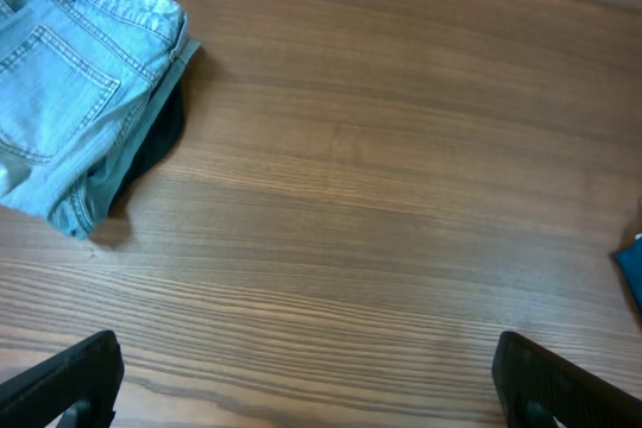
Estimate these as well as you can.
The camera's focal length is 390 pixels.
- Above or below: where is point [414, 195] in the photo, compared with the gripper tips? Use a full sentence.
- Point [414, 195] appears above the gripper tips in the photo.
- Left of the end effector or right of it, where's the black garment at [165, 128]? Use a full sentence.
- With respect to the fingers, the black garment at [165, 128] is located on the left.
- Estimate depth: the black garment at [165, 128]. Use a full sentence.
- The estimated depth of the black garment at [165, 128] from the camera is 0.456 m.
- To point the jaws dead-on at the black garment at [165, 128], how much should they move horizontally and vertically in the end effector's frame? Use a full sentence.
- Aligning the claw with the black garment at [165, 128] in the tool frame takes 0.173 m to the left and 0.037 m down.
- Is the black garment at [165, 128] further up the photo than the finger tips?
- Yes.
